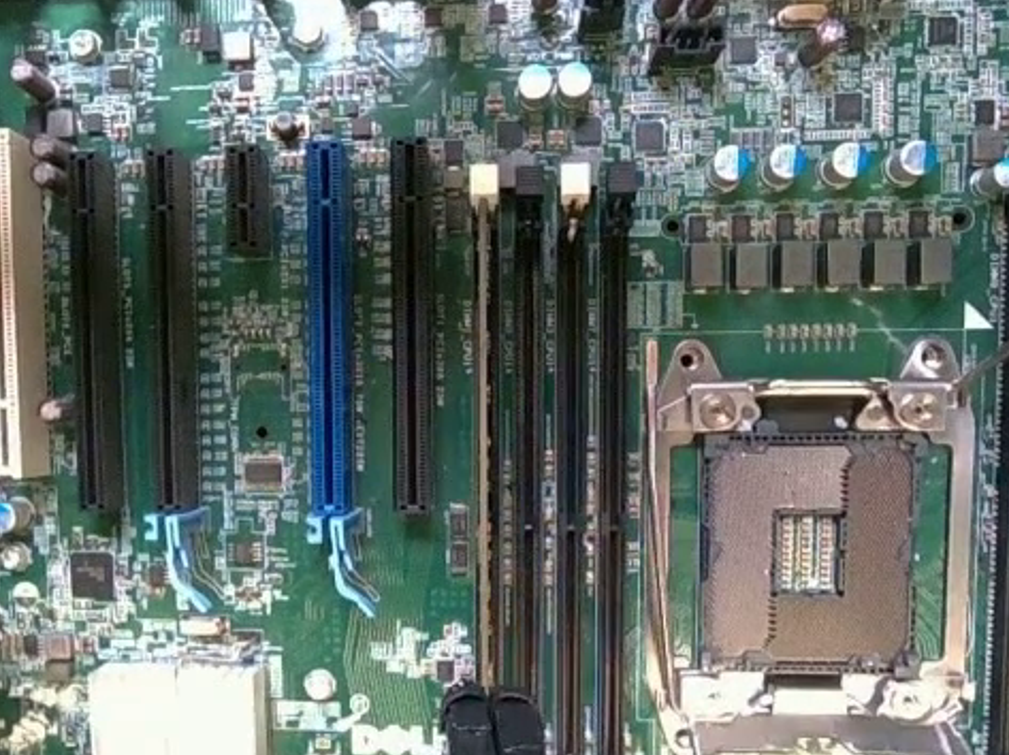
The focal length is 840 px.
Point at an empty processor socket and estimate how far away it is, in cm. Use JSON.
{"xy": [803, 549], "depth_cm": 20.4}
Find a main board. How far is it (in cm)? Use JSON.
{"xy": [248, 380], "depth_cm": 21.7}
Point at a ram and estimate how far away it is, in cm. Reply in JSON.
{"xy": [487, 444], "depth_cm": 20.9}
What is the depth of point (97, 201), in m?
0.209
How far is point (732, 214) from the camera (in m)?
0.201
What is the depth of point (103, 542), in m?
0.223
